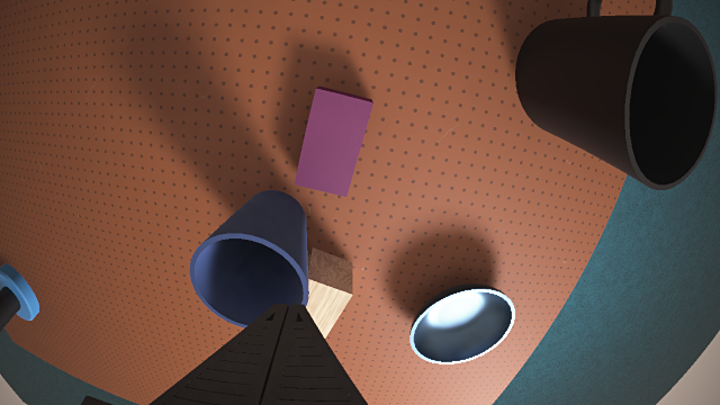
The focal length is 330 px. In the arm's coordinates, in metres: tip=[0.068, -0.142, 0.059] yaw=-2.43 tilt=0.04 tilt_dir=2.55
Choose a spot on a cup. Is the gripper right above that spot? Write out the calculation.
Cup: pixel (251, 266)
Going straight down, the gripper lands at: (319, 181)
Gap right in the image: about -0.052 m
Gap up in the image: about -0.057 m
Image right, in the arm's axes = (cos(yaw), sin(yaw)) = (cos(-2.43), sin(-2.43)) = (-0.757, -0.653)
Image up, in the arm's axes = (-sin(yaw), cos(yaw)) = (0.653, -0.757)
Move = gap right * image right + gap up * image up = -0.052 * (-0.757, -0.653) + (-0.057) * (0.653, -0.757) = (0.002, 0.077) m
Target = tip + move = (0.068, -0.142) + (0.002, 0.077) = (0.070, -0.065) m
Distance to move = sqrt(0.002^2 + 0.077^2) = 0.077 m
Lined up (within 0.02 m)? 0.077 >= 0.02, so no
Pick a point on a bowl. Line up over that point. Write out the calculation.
Bowl: pixel (461, 323)
Going straight down, the gripper lands at: (319, 181)
Gap right in the image: about 0.119 m
Gap up in the image: about -0.151 m
Image right, in the arm's axes = (cos(yaw), sin(yaw)) = (cos(-2.43), sin(-2.43)) = (-0.757, -0.653)
Image up, in the arm's axes = (-sin(yaw), cos(yaw)) = (0.653, -0.757)
Move = gap right * image right + gap up * image up = 0.119 * (-0.757, -0.653) + (-0.151) * (0.653, -0.757) = (-0.189, 0.037) m
Target = tip + move = (0.068, -0.142) + (-0.189, 0.037) = (-0.121, -0.105) m
Distance to move = sqrt((-0.189)^2 + 0.037^2) = 0.193 m
Lined up to begin with (within 0.02 m)? 0.193 >= 0.02, so no
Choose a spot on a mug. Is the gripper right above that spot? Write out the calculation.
Mug: pixel (595, 84)
Going straight down, the gripper lands at: (319, 181)
Gap right in the image: about 0.134 m
Gap up in the image: about 0.072 m
Image right, in the arm's axes = (cos(yaw), sin(yaw)) = (cos(-2.43), sin(-2.43)) = (-0.757, -0.653)
Image up, in the arm's axes = (-sin(yaw), cos(yaw)) = (0.653, -0.757)
Move = gap right * image right + gap up * image up = 0.134 * (-0.757, -0.653) + 0.072 * (0.653, -0.757) = (-0.054, -0.142) m
Target = tip + move = (0.068, -0.142) + (-0.054, -0.142) = (0.014, -0.284) m
Distance to move = sqrt((-0.054)^2 + (-0.142)^2) = 0.152 m
Lined up (within 0.02 m)? 0.152 >= 0.02, so no
